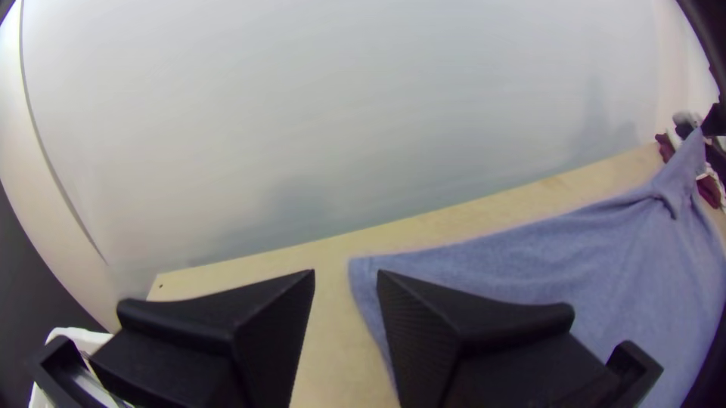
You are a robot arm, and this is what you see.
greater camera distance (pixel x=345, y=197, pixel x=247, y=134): Pixel x=345, y=197.
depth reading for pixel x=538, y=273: 18 cm.
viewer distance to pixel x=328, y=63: 31 cm.
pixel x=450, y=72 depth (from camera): 32 cm.
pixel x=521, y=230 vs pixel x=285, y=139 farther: Pixel x=285, y=139.
